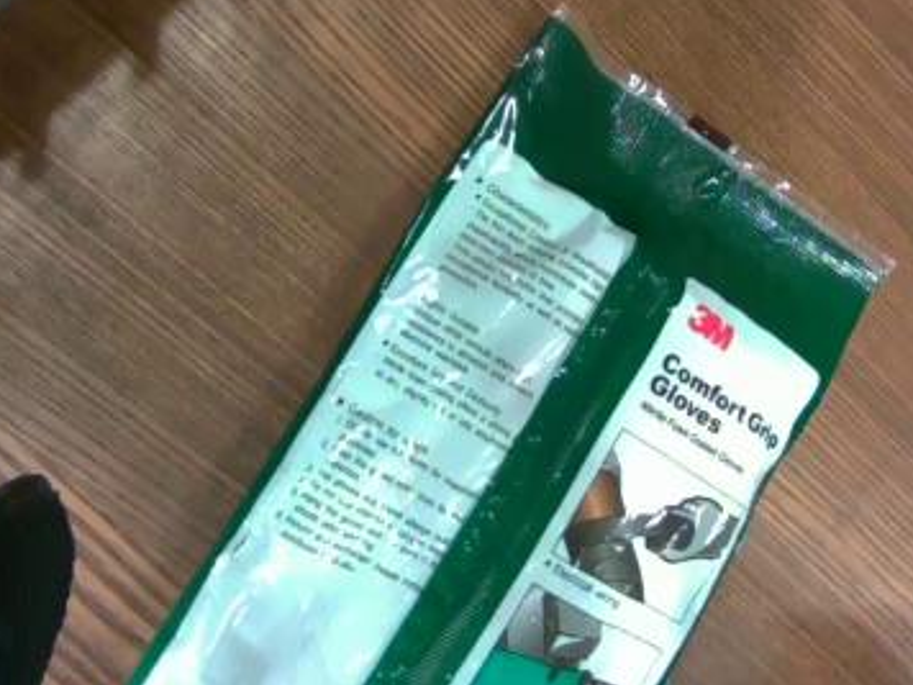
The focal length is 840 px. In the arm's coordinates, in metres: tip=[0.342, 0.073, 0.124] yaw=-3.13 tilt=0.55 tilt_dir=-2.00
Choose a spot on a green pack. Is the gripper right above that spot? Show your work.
Green pack: at (580, 406)
Where the gripper would land: (381, 375)
Gap right in the image: about 0.054 m
Gap up in the image: about -0.010 m
Image right, in the arm's axes = (cos(yaw), sin(yaw)) = (cos(-3.13), sin(-3.13)) = (-1.000, -0.012)
Image up, in the arm's axes = (-sin(yaw), cos(yaw)) = (0.012, -1.000)
Move = gap right * image right + gap up * image up = 0.054 * (-1.000, -0.012) + (-0.010) * (0.012, -1.000) = (-0.054, 0.009) m
New position = tip + move = (0.342, 0.073) + (-0.054, 0.009) = (0.288, 0.082) m
Distance to move = sqrt((-0.054)^2 + 0.009^2) = 0.055 m
Lined up (within 0.02 m)? 0.055 >= 0.02, so no
